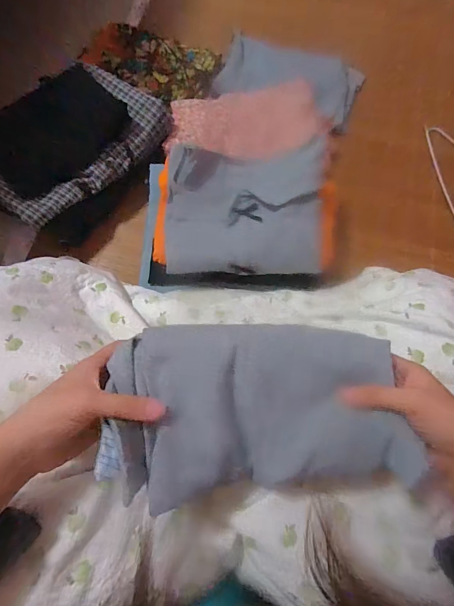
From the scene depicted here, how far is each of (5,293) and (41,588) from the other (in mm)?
289

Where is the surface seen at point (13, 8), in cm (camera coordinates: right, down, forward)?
(-36.6, -50.5, 59.2)

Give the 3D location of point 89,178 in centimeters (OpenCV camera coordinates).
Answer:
(-23.0, -20.8, 57.8)

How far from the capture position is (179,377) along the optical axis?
31.8cm

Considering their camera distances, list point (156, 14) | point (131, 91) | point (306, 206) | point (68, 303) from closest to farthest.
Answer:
1. point (68, 303)
2. point (306, 206)
3. point (131, 91)
4. point (156, 14)

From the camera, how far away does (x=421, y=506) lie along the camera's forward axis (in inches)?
13.06

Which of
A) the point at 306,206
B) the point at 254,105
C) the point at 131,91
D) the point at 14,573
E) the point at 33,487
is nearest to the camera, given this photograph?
the point at 14,573

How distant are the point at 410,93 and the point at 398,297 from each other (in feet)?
2.041

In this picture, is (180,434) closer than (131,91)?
Yes

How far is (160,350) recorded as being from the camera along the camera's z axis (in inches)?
12.83

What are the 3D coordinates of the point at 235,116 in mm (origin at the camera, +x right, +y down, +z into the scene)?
(17, -354, 657)

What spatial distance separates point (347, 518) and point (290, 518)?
0.189 ft

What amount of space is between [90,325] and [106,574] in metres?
0.267

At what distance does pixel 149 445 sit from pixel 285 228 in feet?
1.188

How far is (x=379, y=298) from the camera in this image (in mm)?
474

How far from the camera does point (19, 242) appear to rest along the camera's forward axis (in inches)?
24.61

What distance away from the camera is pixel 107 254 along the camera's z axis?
0.657 meters

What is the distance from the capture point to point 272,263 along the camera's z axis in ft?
1.742

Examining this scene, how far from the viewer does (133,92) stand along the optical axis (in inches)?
23.70

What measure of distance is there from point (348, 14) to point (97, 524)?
1113 mm

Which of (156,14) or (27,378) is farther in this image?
(156,14)

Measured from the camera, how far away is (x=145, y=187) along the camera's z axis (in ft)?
2.131

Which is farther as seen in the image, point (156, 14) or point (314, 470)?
point (156, 14)
